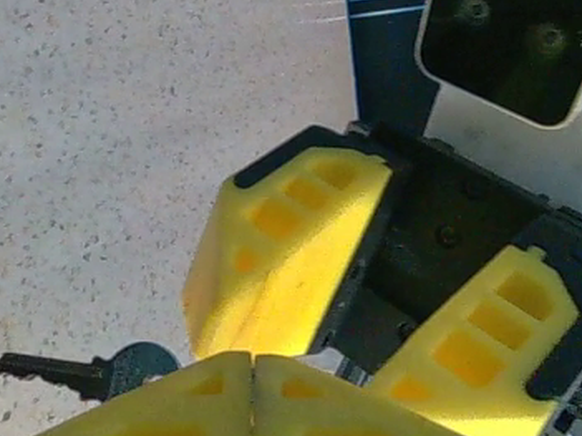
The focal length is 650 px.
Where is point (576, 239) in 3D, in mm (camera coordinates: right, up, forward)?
(64, -4, 151)

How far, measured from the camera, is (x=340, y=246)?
0.510 feet

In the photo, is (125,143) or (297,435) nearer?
(297,435)

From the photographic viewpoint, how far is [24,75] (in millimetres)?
238

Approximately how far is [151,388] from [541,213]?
0.117m

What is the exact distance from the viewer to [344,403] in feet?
0.248

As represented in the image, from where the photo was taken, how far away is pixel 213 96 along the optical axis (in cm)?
38.8

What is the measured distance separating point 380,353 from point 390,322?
1.0cm

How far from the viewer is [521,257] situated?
0.473 feet

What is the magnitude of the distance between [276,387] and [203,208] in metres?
0.301

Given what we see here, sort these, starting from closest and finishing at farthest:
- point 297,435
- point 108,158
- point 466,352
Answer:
point 297,435, point 466,352, point 108,158

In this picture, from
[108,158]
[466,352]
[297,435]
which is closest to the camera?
[297,435]

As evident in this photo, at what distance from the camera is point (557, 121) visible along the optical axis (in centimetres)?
15.3

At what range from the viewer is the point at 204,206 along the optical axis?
0.378 metres

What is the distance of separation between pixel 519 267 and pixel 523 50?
0.050 meters

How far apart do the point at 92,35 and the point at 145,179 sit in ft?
0.252

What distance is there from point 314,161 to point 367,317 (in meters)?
0.056

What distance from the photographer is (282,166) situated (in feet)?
0.506

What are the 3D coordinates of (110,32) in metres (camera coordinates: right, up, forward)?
(-0.085, 0.087, 0.290)

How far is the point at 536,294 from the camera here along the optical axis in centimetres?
13.9

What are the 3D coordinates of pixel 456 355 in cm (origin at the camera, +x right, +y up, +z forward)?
(3.0, -2.5, 12.4)

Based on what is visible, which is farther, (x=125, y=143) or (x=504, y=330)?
(x=125, y=143)

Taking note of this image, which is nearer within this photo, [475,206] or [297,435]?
[297,435]
